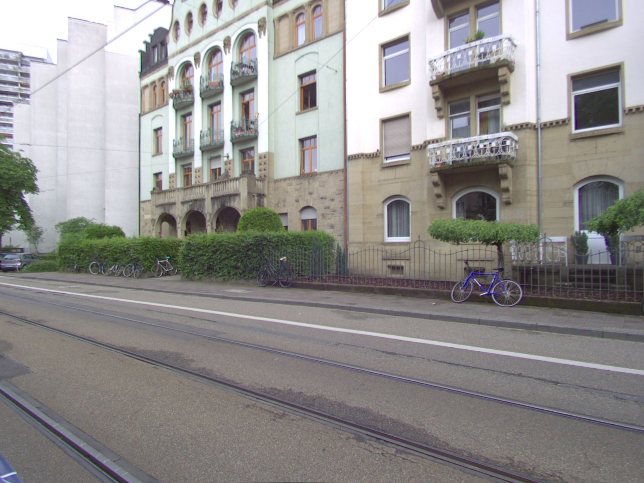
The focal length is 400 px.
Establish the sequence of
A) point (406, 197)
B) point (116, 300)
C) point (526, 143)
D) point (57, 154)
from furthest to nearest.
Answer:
point (57, 154) → point (406, 197) → point (526, 143) → point (116, 300)

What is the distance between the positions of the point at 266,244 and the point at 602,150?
39.3 feet

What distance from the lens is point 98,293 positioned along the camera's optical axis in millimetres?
14172

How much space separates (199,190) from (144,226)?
1015 centimetres

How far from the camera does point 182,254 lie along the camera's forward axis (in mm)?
18107

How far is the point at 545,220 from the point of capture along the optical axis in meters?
15.1

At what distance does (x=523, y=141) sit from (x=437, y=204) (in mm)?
3707

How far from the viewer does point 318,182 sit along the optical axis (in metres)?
21.1

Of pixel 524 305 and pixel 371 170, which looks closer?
pixel 524 305

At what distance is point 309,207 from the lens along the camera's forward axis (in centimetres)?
2166

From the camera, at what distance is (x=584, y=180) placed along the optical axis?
14669 millimetres

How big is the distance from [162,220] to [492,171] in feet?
69.2

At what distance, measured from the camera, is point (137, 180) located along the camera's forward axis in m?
37.2

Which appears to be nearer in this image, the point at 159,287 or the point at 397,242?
the point at 159,287

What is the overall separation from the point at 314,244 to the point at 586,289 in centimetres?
852

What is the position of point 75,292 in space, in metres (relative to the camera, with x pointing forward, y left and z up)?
(14.51, 9.27, -1.87)

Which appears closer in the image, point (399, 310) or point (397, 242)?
point (399, 310)

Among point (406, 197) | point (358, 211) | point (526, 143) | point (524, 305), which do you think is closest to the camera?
point (524, 305)

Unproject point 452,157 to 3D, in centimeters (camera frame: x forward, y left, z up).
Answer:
(1714, -539, 341)

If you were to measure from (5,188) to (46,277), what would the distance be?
18.6 meters

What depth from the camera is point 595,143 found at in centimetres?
1427

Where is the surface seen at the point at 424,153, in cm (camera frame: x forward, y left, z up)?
(1776, -442, 372)

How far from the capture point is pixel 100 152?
42.0 m
